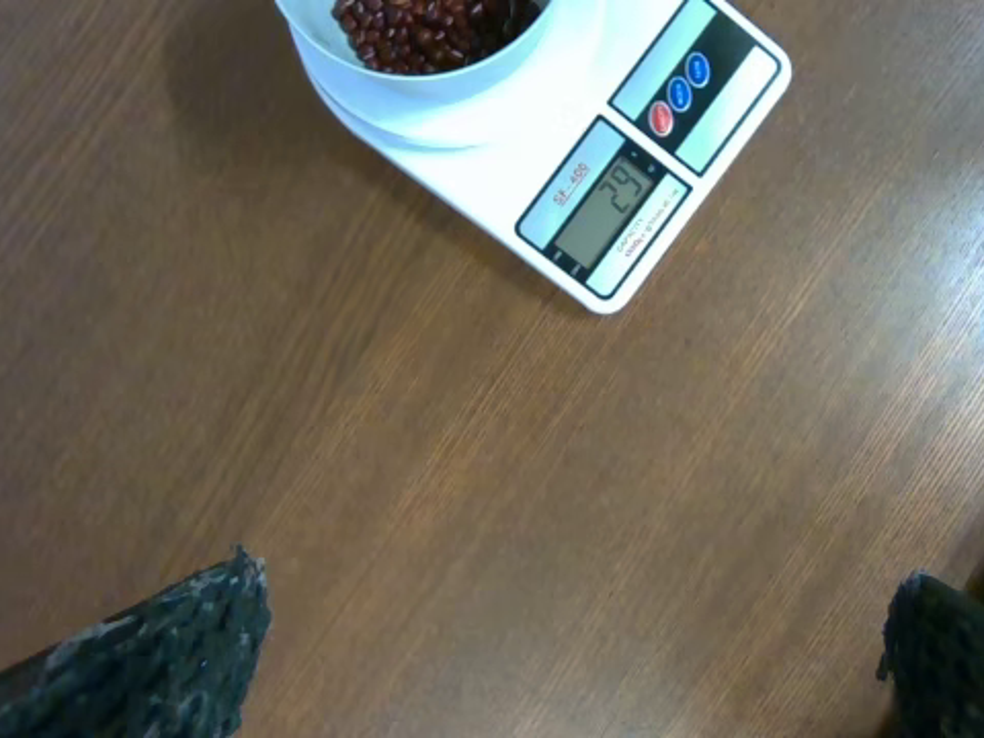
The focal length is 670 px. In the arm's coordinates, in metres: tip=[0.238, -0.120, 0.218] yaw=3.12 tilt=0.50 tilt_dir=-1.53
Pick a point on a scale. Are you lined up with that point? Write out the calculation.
Scale: at (575, 156)
Where the gripper would land: (601, 461)
Gap right in the picture ≈ -0.013 m
Gap up in the picture ≈ 0.142 m
Picture right, in the arm's axes = (cos(yaw), sin(yaw)) = (cos(3.12), sin(3.12)) = (-1.000, 0.022)
Picture up, in the arm's axes = (-sin(yaw), cos(yaw)) = (-0.022, -1.000)
Move = gap right * picture right + gap up * picture up = -0.013 * (-1.000, 0.022) + 0.142 * (-0.022, -1.000) = (0.010, -0.142) m
New position = tip + move = (0.238, -0.120) + (0.010, -0.142) = (0.248, -0.262) m
Distance to move = sqrt(0.010^2 + (-0.142)^2) = 0.142 m
Lined up (within 0.02 m)? 0.142 >= 0.02, so no
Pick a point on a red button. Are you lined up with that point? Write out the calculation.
Red button: at (661, 113)
Where the gripper would land: (601, 461)
Gap right in the picture ≈ 0.026 m
Gap up in the picture ≈ 0.164 m
Picture right, in the arm's axes = (cos(yaw), sin(yaw)) = (cos(3.12), sin(3.12)) = (-1.000, 0.022)
Picture up, in the arm's axes = (-sin(yaw), cos(yaw)) = (-0.022, -1.000)
Move = gap right * picture right + gap up * picture up = 0.026 * (-1.000, 0.022) + 0.164 * (-0.022, -1.000) = (-0.030, -0.163) m
New position = tip + move = (0.238, -0.120) + (-0.030, -0.163) = (0.208, -0.283) m
Distance to move = sqrt((-0.030)^2 + (-0.163)^2) = 0.166 m
Lined up (within 0.02 m)? 0.166 >= 0.02, so no
